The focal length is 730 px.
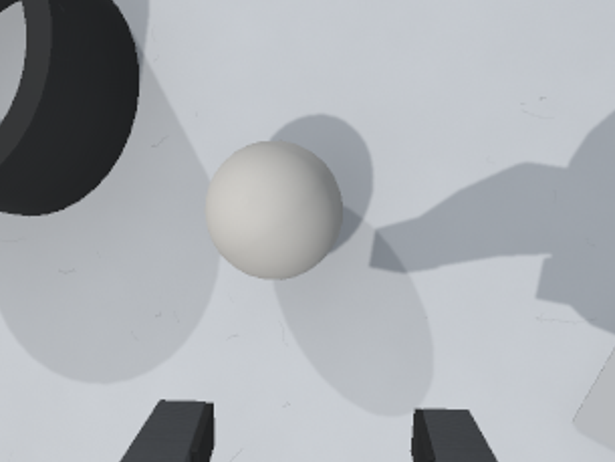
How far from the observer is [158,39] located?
27.8cm

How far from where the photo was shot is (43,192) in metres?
0.264

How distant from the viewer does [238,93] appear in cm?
26.4

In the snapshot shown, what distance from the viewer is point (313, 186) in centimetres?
21.4

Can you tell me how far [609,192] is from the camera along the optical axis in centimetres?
21.8

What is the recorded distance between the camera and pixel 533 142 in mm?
227

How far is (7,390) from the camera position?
286mm

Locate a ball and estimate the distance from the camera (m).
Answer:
(273, 210), 0.209 m
